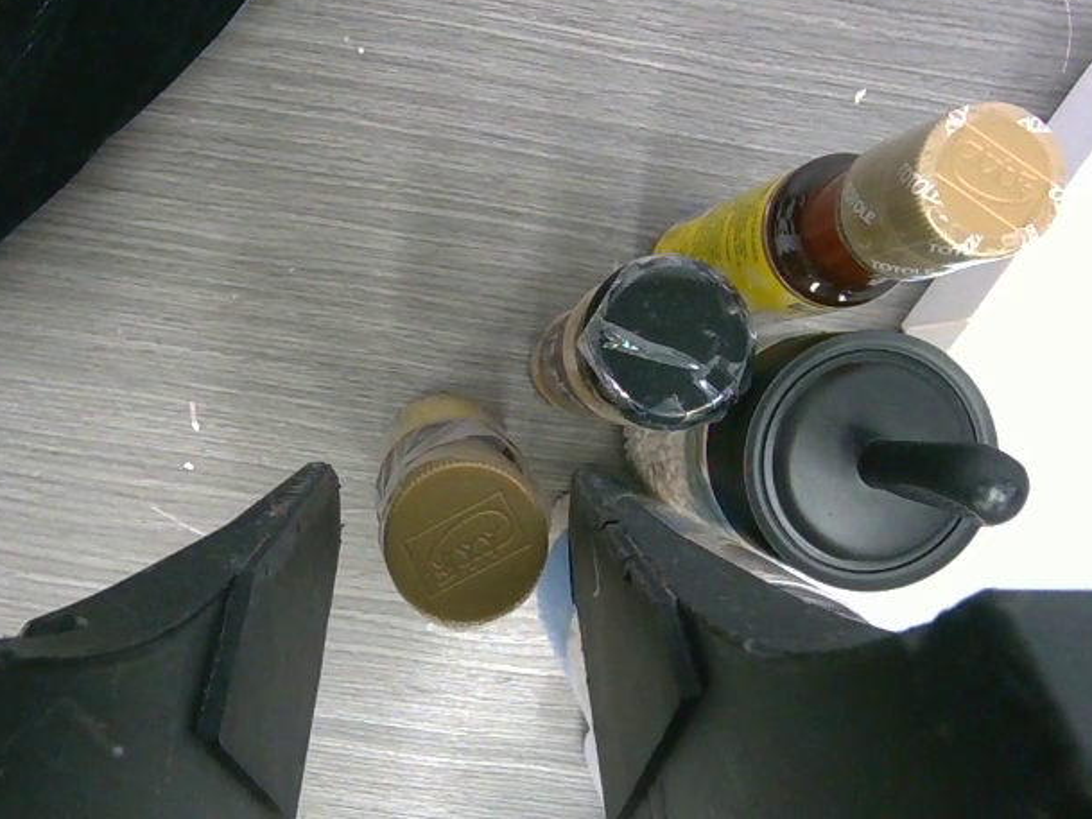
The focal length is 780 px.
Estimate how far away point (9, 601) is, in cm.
27.6
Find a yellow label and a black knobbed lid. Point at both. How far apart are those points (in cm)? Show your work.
Yellow label: at (719, 237), depth ≈ 21.0 cm
Black knobbed lid: at (879, 479), depth ≈ 16.7 cm
Offset across the image ≈ 6.4 cm
Depth offset = 21.0 - 16.7 = 4.3 cm
Total distance = √(offset across the image² + depth offset²) = √(6.4² + 4.3²) = 7.7 cm
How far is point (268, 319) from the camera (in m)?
0.28
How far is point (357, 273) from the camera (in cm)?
28.0
